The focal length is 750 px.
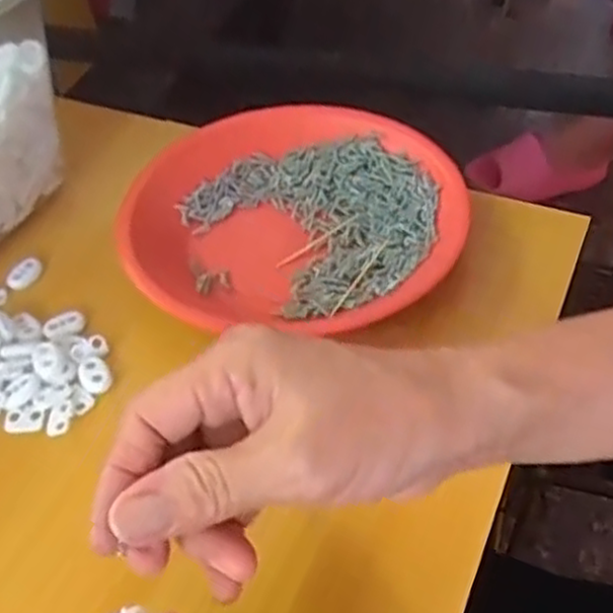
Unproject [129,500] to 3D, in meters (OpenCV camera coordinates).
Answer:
(-0.056, 0.061, 0.239)

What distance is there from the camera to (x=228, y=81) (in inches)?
29.93

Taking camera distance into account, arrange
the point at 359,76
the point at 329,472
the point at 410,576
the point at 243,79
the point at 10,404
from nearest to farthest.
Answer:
the point at 329,472 < the point at 410,576 < the point at 10,404 < the point at 243,79 < the point at 359,76

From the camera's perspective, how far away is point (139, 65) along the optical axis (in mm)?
775

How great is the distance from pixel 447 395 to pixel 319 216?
0.220m

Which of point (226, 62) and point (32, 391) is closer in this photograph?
point (32, 391)

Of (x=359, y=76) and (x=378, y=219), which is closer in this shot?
(x=378, y=219)

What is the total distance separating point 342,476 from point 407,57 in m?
1.779

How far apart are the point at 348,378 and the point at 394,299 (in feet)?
0.477

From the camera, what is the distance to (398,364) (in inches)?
10.15

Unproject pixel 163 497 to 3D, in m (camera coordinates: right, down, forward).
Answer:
(-0.046, 0.061, 0.241)

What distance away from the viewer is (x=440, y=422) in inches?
9.87

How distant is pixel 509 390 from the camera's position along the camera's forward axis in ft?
0.846

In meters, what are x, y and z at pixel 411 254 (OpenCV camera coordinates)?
(0.058, -0.028, 0.414)

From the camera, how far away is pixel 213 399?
0.254m

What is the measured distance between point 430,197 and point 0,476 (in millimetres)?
272

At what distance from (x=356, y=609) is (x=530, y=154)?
1105 mm

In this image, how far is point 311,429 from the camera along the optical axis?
23.8cm

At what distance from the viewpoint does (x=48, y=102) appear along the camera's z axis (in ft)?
1.430

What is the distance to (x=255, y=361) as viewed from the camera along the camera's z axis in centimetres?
25.0

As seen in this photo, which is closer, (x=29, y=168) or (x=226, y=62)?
(x=29, y=168)

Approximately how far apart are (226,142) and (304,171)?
0.198ft

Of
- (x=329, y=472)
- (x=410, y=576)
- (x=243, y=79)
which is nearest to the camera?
(x=329, y=472)
